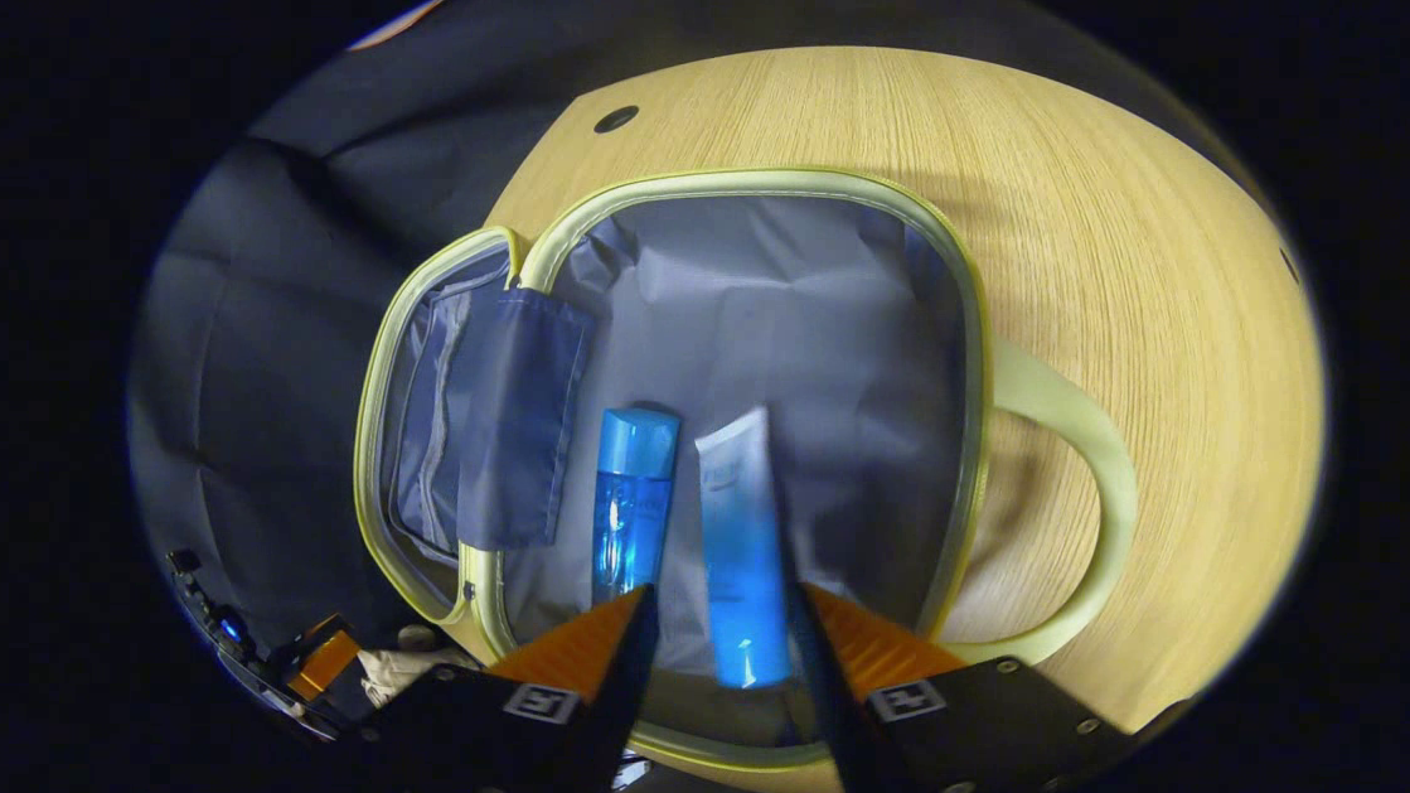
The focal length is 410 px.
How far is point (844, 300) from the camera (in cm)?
18.5
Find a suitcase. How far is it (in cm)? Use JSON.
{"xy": [727, 184], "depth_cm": 15.9}
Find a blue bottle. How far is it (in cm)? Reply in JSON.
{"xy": [633, 499], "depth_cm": 19.6}
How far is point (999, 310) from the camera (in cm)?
17.1
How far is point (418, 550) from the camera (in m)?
0.264
